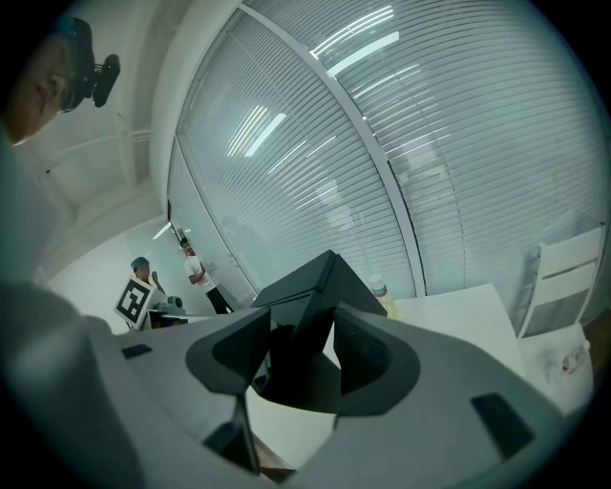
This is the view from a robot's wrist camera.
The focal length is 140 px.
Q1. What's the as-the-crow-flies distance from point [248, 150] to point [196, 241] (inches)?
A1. 53 in

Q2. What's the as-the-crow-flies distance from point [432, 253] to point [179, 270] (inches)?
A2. 130 in

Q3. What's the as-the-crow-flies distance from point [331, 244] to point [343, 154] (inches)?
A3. 13 in

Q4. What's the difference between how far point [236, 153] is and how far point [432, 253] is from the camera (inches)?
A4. 9 in

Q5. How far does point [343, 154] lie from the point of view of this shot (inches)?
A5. 16 in

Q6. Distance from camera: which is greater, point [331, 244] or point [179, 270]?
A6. point [179, 270]

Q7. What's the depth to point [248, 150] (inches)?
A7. 22 in

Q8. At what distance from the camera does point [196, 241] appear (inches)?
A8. 55 in

